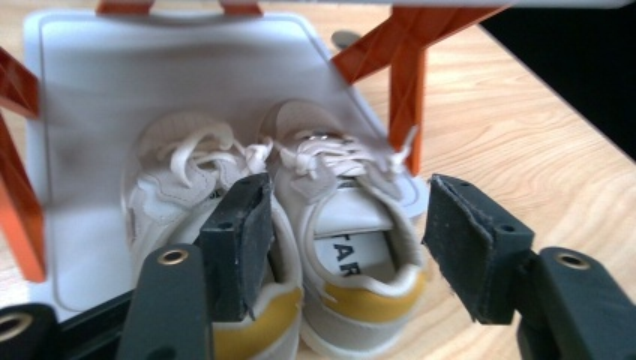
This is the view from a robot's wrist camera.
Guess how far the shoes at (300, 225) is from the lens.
Roughly 13.6 cm
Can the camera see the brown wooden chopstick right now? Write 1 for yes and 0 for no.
0
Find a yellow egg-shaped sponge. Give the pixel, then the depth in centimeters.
Not found
